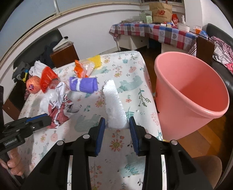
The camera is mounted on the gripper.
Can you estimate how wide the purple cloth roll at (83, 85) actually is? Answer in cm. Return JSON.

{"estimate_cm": 3.5}

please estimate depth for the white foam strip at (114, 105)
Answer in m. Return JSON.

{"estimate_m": 0.134}

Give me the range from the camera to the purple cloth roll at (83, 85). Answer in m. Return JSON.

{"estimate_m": 0.201}

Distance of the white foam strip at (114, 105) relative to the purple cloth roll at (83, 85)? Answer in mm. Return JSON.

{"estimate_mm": 108}

